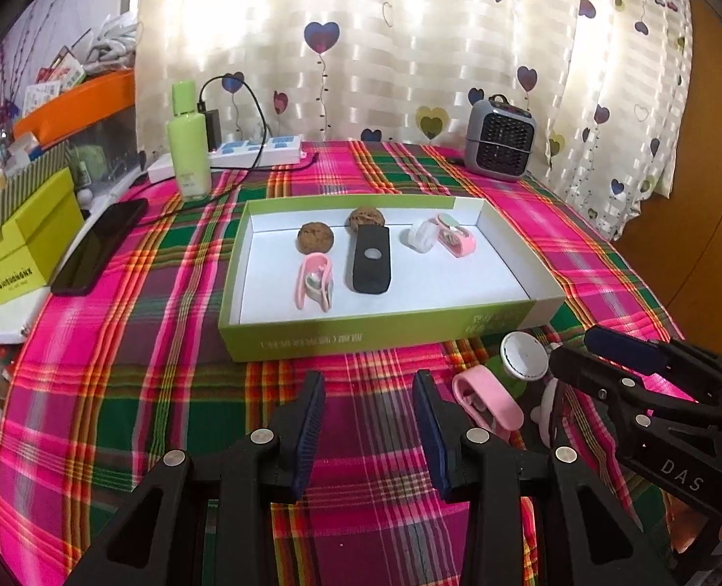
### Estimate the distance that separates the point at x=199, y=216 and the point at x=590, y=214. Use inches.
Taking depth into account, the point at x=199, y=216 and the point at x=590, y=214 are 40.7in apart.

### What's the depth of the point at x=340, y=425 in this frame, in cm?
The point at x=340, y=425 appears at a camera distance of 15.1cm.

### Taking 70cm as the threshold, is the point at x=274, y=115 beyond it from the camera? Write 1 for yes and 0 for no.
0

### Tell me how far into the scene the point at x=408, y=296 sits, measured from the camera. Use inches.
The camera sees the point at x=408, y=296 at a depth of 8.8in.

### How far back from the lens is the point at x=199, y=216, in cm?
Looking through the camera, the point at x=199, y=216 is about 29.6cm away.

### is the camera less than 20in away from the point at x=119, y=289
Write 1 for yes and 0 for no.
1

